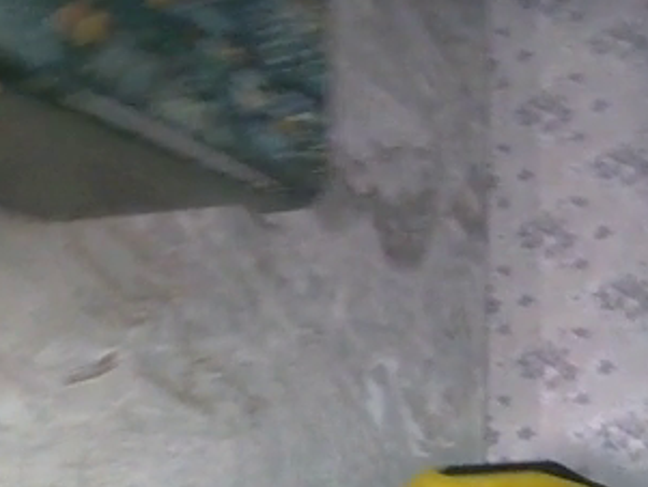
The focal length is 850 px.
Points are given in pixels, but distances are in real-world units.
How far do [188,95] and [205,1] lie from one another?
0.022 m

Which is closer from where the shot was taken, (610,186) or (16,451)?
(16,451)

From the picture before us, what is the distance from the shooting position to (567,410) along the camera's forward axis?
0.737 m

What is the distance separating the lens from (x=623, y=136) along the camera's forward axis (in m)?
0.770

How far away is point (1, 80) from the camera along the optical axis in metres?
0.122

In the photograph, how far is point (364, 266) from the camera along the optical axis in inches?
18.47

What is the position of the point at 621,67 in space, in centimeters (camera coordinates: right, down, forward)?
(26.1, -15.5, 78.4)

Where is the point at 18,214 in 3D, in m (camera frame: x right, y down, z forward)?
(-0.087, -0.008, 0.234)

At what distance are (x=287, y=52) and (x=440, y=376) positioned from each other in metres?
0.410

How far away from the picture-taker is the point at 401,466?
0.505m

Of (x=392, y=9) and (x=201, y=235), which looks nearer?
(x=201, y=235)

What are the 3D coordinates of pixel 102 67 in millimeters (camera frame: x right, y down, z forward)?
(-37, -30, 140)

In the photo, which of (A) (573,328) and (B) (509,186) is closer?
(A) (573,328)

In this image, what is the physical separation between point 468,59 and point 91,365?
0.496m

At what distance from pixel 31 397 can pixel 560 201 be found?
0.624m

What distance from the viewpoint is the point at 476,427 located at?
2.130 ft

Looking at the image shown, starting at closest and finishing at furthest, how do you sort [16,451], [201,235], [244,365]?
[16,451], [201,235], [244,365]

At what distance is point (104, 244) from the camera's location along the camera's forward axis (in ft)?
0.880

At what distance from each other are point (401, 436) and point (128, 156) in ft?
1.229

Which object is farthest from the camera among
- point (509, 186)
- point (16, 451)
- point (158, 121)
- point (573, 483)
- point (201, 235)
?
point (509, 186)

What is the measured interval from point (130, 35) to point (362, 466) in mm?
345

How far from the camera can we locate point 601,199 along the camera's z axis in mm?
766

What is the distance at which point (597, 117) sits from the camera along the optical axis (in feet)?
2.569
